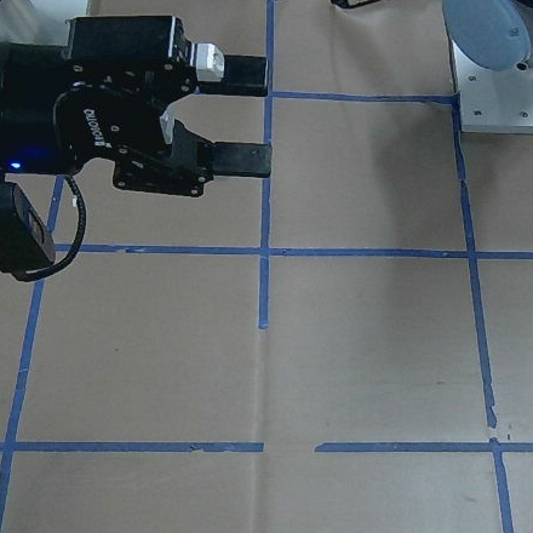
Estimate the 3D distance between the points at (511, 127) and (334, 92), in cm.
23.2
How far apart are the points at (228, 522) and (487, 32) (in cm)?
57.7
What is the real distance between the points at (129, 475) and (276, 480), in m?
0.146
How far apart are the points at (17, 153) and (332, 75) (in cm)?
69.5
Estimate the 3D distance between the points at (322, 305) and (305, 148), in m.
0.227
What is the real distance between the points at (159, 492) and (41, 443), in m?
0.129
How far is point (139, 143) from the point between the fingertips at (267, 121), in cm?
7.9
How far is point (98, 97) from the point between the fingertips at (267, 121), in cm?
9.9
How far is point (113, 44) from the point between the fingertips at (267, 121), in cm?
10.5
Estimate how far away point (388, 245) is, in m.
0.986
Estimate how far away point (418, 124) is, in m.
1.081
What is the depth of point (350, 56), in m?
1.132
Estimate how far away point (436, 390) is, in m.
0.895
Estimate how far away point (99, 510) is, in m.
0.817
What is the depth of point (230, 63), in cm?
45.4
